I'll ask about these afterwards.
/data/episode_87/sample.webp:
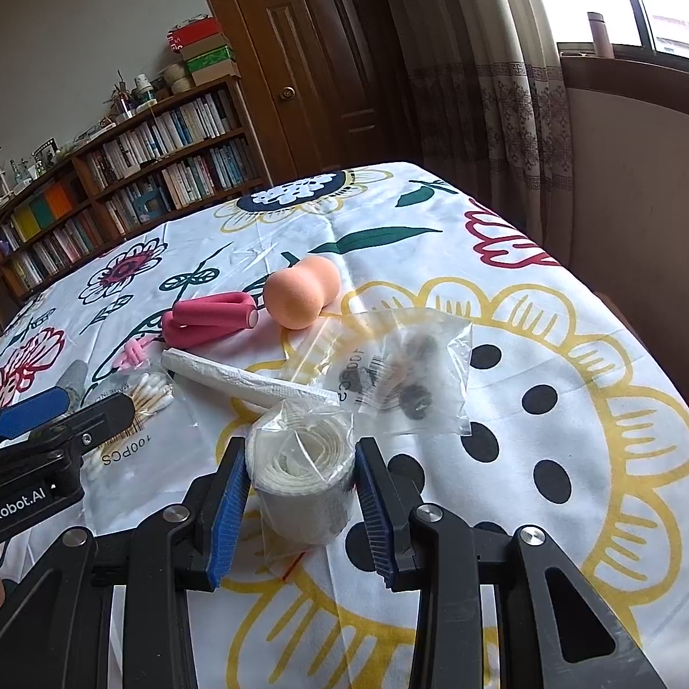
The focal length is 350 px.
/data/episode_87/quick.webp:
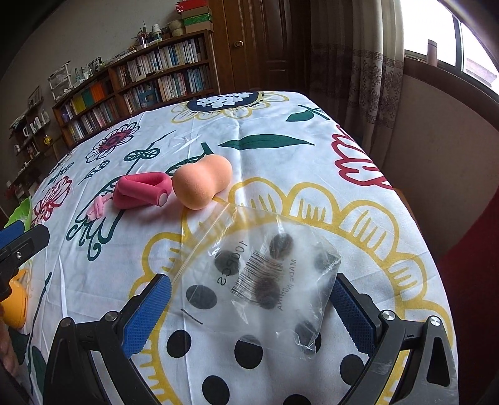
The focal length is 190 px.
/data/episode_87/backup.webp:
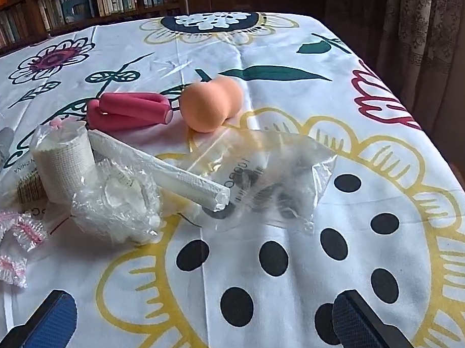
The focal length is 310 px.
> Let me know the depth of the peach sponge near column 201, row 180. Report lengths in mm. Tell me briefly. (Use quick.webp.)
Close to 139 mm.
